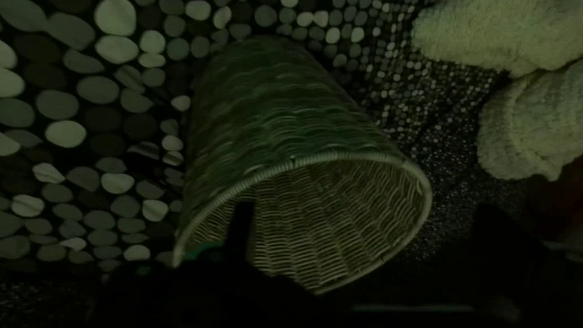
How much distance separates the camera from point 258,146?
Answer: About 357 millimetres
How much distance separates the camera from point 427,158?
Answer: About 766 millimetres
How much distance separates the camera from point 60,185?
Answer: About 574 millimetres
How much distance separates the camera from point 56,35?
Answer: About 443 millimetres
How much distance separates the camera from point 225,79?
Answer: About 485 millimetres
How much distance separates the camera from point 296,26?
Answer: About 554 millimetres
